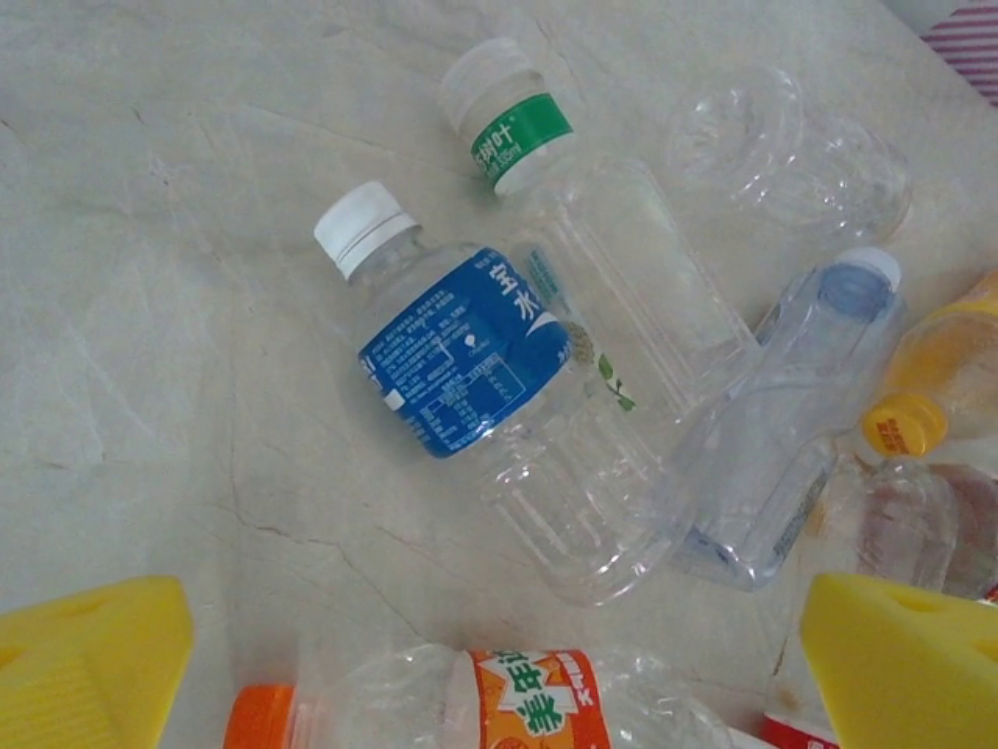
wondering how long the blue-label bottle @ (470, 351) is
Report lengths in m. 0.155 metres
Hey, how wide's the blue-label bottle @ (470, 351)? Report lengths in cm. 6.1 centimetres
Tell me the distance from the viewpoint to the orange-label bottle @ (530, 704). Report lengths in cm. 18.3 centimetres
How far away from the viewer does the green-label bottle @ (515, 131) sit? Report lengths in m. 0.231 metres
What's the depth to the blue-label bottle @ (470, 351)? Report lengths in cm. 18.6 centimetres
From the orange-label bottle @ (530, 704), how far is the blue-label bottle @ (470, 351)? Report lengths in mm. 108 millimetres
